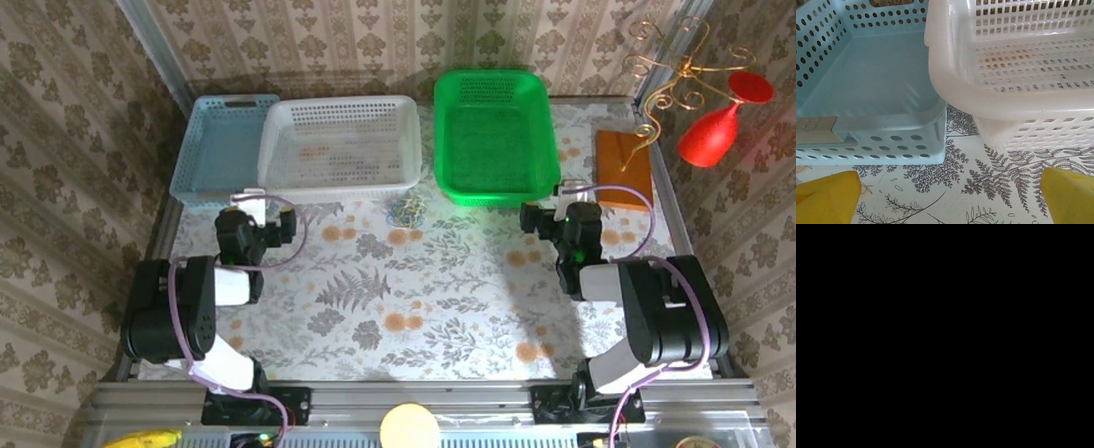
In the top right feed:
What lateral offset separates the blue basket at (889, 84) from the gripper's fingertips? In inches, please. Left 3.2 in
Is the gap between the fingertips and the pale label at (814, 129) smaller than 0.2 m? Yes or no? Yes
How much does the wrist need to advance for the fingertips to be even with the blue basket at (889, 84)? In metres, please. 0.172 m
